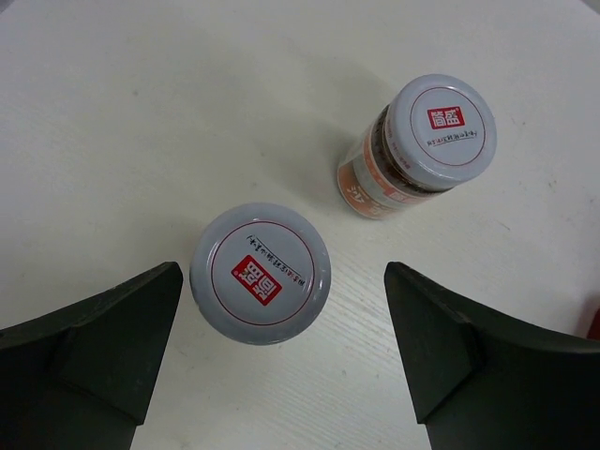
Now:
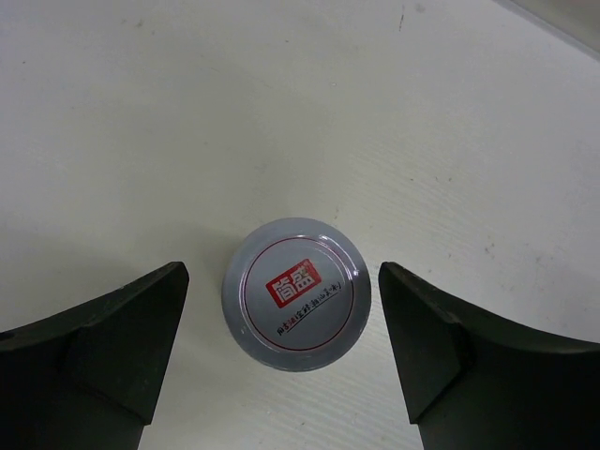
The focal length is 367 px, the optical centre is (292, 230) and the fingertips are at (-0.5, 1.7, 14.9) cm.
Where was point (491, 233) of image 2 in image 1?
[555, 171]
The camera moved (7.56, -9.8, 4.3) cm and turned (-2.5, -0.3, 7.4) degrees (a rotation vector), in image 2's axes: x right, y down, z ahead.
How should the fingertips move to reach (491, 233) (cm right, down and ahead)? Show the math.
In image 1: (555, 171)
Lens distortion: small
Without the rotation = (555, 171) rotated by (2.5, 0.3, -7.4) degrees = (550, 120)
Disparity in y = 120 - 233 = -113 px
Pixels from centre = 120 - 230 = -110 px
Depth = (focal length × move down - pixels from centre × move ahead) / disparity = (367 × (-9.8) - (-110) × 4.3) / (-113) = (-3596.6 - (-473)) / (-113) = -3123.6 / (-113) = 27.6 cm
Right of the camera ≈ 15.1 cm
Down from the camera ≈ 0.3 cm
Offset = (right, down, depth) - fingertips = (15.1, 0.3, 27.6) - (-0.5, 1.7, 14.9) = (15.6, -1.4, 12.7) cm
Would closing now pinch that exact spot? no
